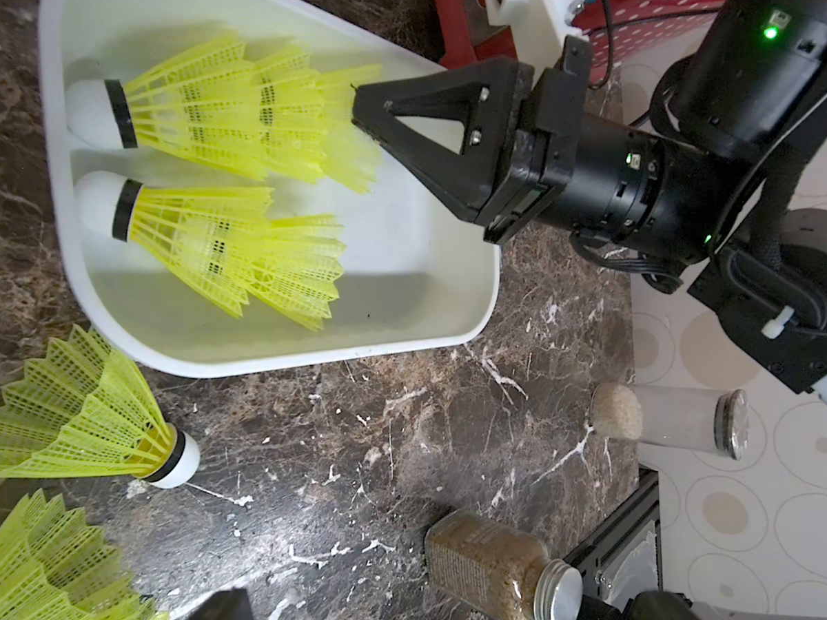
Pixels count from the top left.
If the silver lid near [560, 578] were slid straight up to the top edge of the photo, would it still be in the right half?
yes
If this photo were flipped horizontally, left to right, would the shuttlecock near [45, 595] be on the right or left side of the spice jar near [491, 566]?
right
If the picture were mirrored vertically, on which side of the silver lid would the shuttlecock show up, right or left?
left
